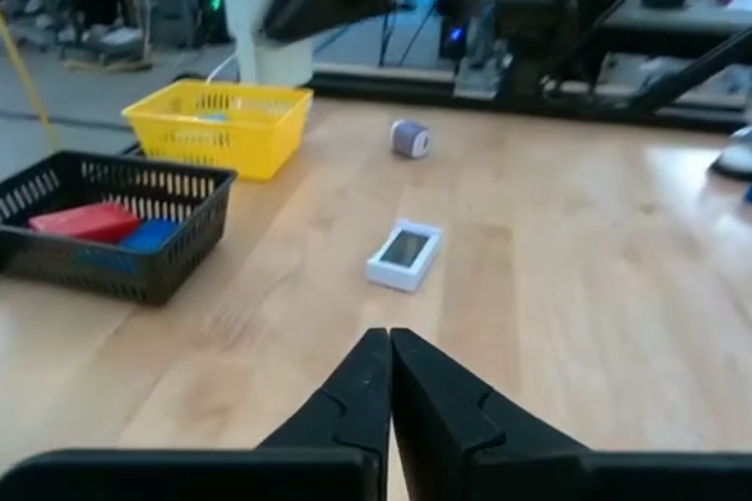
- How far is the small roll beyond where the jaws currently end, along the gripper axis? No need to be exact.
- 409 millimetres.
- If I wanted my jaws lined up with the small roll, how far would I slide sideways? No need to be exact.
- Right: 59 millimetres.
